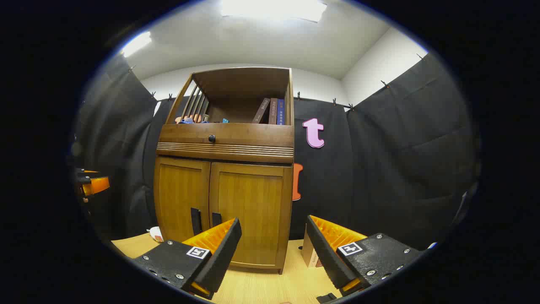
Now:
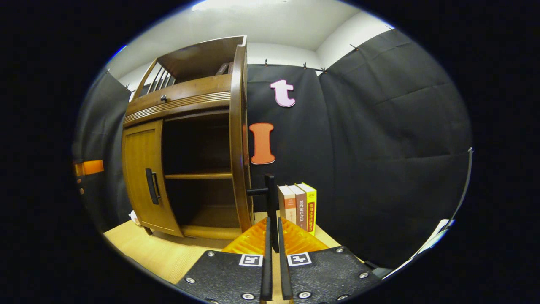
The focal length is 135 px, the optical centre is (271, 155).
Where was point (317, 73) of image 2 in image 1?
[345, 110]
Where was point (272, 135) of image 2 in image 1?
[300, 175]
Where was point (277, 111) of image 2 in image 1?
[307, 151]
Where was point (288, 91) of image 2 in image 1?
[319, 131]
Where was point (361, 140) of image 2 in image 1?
[380, 184]
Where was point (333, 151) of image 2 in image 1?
[353, 191]
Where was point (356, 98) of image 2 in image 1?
[380, 143]
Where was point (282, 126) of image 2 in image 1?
[310, 166]
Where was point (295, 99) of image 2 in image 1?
[324, 140]
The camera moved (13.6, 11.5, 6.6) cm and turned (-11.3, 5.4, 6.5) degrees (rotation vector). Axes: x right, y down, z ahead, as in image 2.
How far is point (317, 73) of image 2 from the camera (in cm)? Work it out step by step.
Same point in image 1: (345, 110)
Lens distortion: too large to triangulate
Estimated depth ≈ 119.1 cm
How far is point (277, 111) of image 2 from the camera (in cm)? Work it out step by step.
Same point in image 1: (307, 151)
Lens distortion: too large to triangulate
Estimated depth ≈ 103.0 cm
